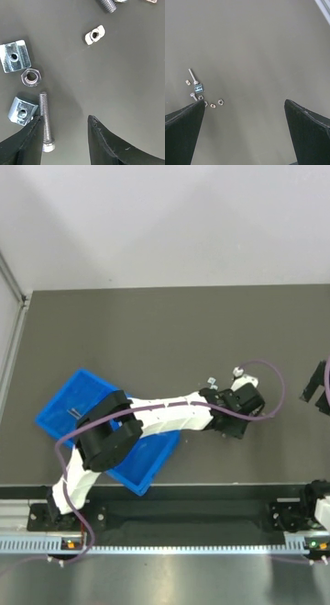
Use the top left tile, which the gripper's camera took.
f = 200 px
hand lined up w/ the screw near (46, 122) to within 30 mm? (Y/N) Y
